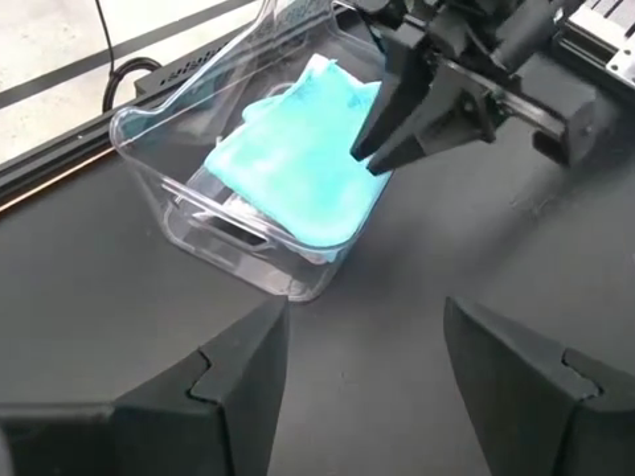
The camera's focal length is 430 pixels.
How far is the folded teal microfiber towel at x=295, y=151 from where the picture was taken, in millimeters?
358 mm
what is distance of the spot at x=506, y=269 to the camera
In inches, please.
15 in
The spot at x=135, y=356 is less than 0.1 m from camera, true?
No
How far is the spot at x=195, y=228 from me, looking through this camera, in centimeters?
35 cm
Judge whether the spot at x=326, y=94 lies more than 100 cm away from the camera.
No
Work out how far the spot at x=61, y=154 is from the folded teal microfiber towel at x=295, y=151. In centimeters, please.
19 cm
